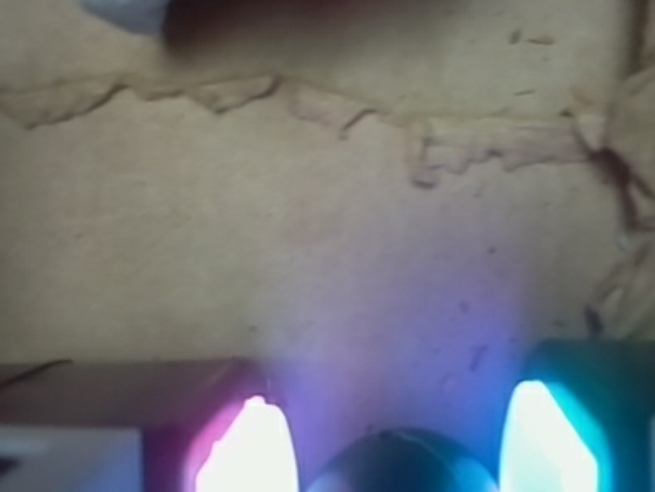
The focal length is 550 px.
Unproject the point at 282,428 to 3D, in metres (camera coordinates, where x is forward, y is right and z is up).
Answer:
(0.065, -0.005, -0.021)

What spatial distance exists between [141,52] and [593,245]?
56 millimetres

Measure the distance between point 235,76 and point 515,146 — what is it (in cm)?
3.2

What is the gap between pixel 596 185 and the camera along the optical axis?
0.059m

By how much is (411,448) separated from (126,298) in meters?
0.037

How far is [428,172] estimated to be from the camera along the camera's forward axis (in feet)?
0.194

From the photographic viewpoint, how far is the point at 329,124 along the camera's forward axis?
6.1 cm

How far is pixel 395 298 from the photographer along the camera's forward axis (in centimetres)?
6.2

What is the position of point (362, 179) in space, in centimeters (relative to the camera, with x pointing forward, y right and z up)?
(6.1, 0.4, 0.7)

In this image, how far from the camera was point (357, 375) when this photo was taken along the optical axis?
0.207ft

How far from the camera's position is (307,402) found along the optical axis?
6.4 centimetres

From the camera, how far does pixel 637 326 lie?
0.059 meters

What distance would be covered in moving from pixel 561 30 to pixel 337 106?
27mm

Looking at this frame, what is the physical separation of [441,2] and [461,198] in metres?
0.022

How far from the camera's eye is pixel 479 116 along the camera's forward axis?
0.059m

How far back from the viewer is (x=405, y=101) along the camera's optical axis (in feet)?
0.196

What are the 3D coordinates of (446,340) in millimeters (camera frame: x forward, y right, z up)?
(62, 13, -11)

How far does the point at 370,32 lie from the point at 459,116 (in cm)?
1.4
